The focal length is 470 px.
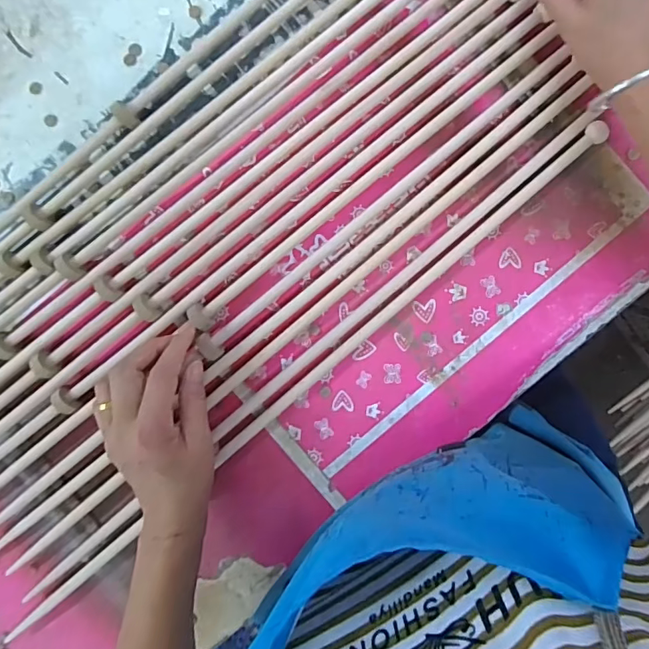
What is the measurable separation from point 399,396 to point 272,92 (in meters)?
0.299

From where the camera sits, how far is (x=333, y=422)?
45.4cm

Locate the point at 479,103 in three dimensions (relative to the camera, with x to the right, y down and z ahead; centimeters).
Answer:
(13.8, -19.4, 37.9)

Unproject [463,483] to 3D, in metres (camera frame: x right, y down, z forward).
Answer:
(0.093, 0.101, 0.312)

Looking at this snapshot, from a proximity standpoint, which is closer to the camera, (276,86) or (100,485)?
(276,86)

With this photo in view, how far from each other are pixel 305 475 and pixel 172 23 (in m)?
0.429

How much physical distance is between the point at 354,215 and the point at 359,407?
0.176 m

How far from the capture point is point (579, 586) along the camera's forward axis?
0.737 feet

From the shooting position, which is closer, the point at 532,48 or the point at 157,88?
the point at 532,48

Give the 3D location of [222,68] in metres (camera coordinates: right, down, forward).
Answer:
(-0.089, -0.231, 0.414)

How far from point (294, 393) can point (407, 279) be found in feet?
0.483

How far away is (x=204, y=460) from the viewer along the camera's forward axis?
41.8 cm

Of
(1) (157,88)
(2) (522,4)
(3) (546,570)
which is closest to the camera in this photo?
(3) (546,570)

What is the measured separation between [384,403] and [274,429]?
105 millimetres

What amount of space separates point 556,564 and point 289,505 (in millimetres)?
280

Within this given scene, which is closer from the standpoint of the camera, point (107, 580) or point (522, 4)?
point (522, 4)

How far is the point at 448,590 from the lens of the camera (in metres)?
0.270

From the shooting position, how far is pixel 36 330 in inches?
18.63

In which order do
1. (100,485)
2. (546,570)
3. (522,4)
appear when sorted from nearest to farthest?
(546,570)
(522,4)
(100,485)

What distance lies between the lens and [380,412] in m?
0.445

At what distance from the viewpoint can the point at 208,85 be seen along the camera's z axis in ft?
1.374

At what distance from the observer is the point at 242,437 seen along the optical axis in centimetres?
46.3

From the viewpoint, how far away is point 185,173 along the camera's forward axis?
43.2 cm
